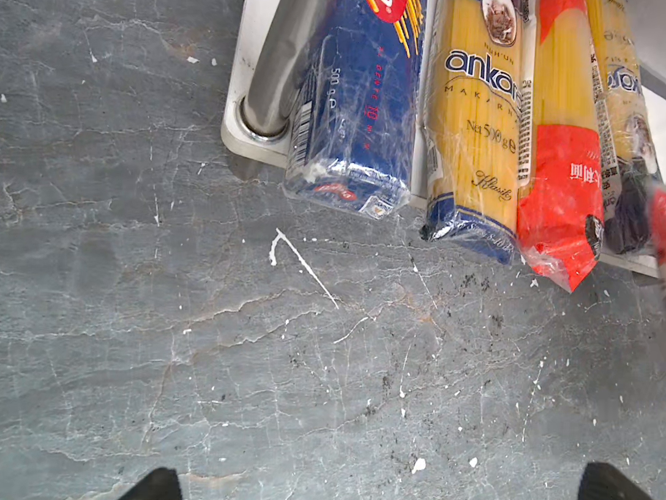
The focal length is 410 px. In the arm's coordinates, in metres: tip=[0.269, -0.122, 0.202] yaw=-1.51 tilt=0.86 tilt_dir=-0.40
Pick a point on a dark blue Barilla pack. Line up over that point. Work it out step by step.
Dark blue Barilla pack: at (362, 70)
Where the gripper would land: (237, 429)
Offset right in the picture ≈ 0.031 m
Offset up in the picture ≈ 0.173 m
Picture right, in the arm's axes = (cos(yaw), sin(yaw)) = (cos(-1.51), sin(-1.51)) = (0.061, -0.998)
Picture up, in the arm's axes = (-sin(yaw), cos(yaw)) = (0.998, 0.061)
Move = offset right · picture right + offset up · picture up = 0.031 · (0.061, -0.998) + 0.173 · (0.998, 0.061) = (0.175, -0.020) m
New position = tip + move = (0.269, -0.122) + (0.175, -0.020) = (0.444, -0.142) m
Distance to move = √(0.175² + (-0.020)²) = 0.176 m
Lined up before the move (within 0.02 m)? 0.176 ≥ 0.02, so no
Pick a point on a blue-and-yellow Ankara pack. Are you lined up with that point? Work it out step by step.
Blue-and-yellow Ankara pack: at (475, 101)
Where the gripper would land: (237, 429)
Offset right in the picture ≈ 0.120 m
Offset up in the picture ≈ 0.194 m
Picture right, in the arm's axes = (cos(yaw), sin(yaw)) = (cos(-1.51), sin(-1.51)) = (0.061, -0.998)
Picture up, in the arm's axes = (-sin(yaw), cos(yaw)) = (0.998, 0.061)
Move = offset right · picture right + offset up · picture up = 0.120 · (0.061, -0.998) + 0.194 · (0.998, 0.061) = (0.201, -0.108) m
New position = tip + move = (0.269, -0.122) + (0.201, -0.108) = (0.470, -0.230) m
Distance to move = √(0.201² + (-0.108)²) = 0.228 m
Lined up (within 0.02 m)? 0.228 ≥ 0.02, so no
